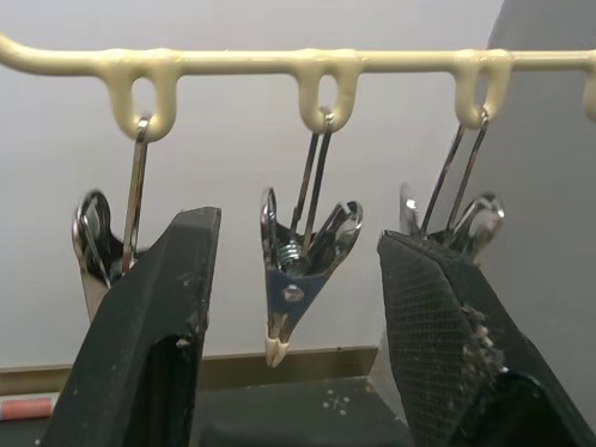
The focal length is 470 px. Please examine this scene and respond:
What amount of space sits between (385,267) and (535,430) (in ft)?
0.15

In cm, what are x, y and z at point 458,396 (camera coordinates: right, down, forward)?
(2.3, 2.4, 6.8)

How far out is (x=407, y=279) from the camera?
9.0cm

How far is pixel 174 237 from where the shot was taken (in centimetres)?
8.1

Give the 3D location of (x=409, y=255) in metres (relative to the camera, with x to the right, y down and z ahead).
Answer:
(0.021, 0.006, 0.091)

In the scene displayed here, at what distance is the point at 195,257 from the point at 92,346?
2.1 cm

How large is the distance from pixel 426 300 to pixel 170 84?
10.5 centimetres

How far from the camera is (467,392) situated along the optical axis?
0.220ft

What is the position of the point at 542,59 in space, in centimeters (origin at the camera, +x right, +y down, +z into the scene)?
(8.1, -5.4, 15.8)

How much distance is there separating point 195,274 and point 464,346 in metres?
0.04

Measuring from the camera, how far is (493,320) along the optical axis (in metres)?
0.07

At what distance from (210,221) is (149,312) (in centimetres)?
2.8

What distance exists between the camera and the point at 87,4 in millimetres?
547

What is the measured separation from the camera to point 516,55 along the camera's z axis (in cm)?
14.6

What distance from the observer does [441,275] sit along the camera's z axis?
0.259 ft

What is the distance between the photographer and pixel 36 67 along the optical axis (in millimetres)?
136

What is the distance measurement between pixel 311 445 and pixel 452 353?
0.03 metres

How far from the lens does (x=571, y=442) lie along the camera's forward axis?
0.06 meters
